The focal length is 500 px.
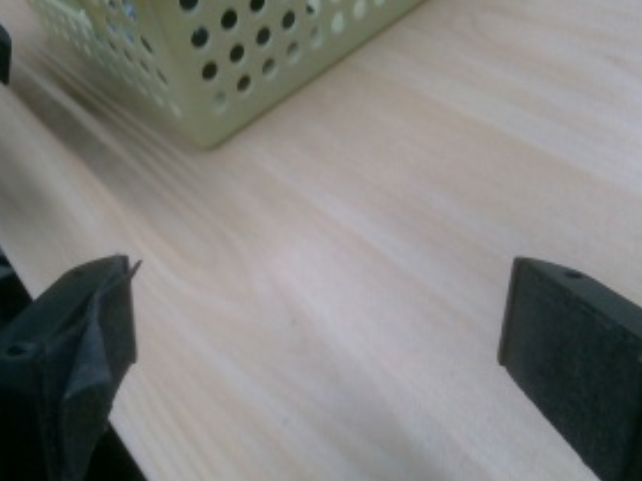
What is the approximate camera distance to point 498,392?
15.5cm

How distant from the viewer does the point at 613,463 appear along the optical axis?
0.075 meters

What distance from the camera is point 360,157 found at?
0.221 meters

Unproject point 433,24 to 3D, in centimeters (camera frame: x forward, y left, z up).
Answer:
(27.6, -6.0, 11.6)

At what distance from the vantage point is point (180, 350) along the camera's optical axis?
173 millimetres

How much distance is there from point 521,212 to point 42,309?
171 mm

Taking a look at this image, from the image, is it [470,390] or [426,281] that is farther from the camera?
[426,281]

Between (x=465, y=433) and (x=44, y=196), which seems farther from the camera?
(x=44, y=196)

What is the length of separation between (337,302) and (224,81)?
108 millimetres

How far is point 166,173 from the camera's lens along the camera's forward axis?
9.02 inches

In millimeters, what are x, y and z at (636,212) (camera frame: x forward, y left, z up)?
(190, -112, 10)

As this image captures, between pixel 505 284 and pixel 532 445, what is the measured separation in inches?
2.10

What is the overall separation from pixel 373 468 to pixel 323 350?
40mm

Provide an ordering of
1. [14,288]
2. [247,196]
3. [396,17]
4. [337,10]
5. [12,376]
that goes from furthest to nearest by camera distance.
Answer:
1. [14,288]
2. [396,17]
3. [337,10]
4. [247,196]
5. [12,376]

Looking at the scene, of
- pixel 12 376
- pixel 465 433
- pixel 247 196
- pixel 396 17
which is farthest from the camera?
pixel 396 17

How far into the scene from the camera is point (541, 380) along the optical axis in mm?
91

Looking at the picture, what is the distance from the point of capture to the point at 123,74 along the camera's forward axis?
0.822 feet

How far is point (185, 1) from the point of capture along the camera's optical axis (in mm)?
183

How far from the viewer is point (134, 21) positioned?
0.607 ft

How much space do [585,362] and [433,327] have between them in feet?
0.294

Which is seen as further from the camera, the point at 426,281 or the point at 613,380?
the point at 426,281

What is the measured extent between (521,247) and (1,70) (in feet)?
0.728

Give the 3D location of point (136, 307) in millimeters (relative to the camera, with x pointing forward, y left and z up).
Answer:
(187, 71, -26)
